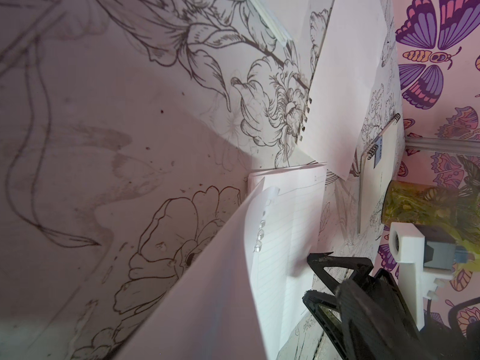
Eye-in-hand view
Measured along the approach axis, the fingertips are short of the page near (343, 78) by 9 inches.
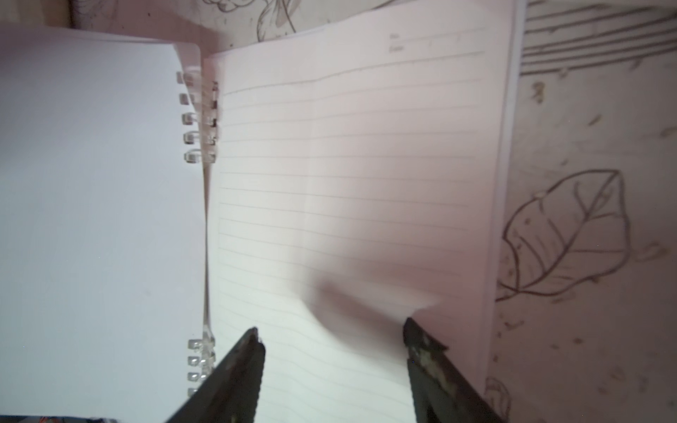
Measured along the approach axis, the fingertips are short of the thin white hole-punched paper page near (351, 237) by 1 inch.
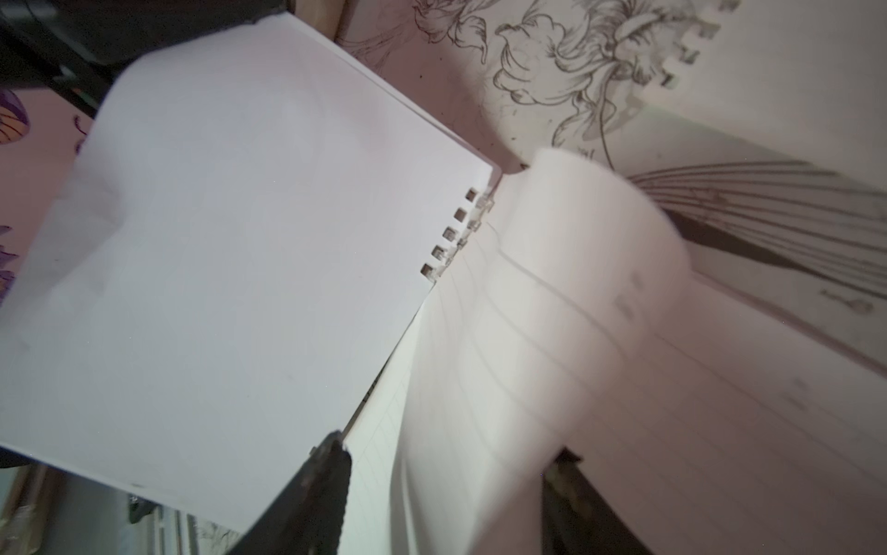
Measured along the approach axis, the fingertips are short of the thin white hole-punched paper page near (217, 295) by 2 inches.
